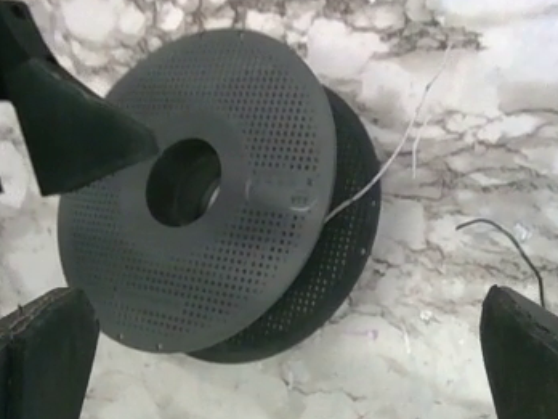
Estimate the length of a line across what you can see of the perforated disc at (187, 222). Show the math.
Actual size ≈ 19.3 cm
Edges: (131, 345), (271, 40)
Apparent size = sqrt((271 - 131)^2 + (345 - 40)^2) = 336 px
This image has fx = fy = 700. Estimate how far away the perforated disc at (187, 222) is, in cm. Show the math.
Distance = focal length * actual size / apparent size = 700 * 19.3 / 336 = 40.2 cm
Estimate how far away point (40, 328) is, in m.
0.12
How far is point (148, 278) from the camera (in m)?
0.40
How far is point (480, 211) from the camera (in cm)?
38.9
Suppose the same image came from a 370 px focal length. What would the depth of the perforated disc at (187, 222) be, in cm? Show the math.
Distance = focal length * actual size / apparent size = 370 * 19.3 / 336 = 21.3 cm
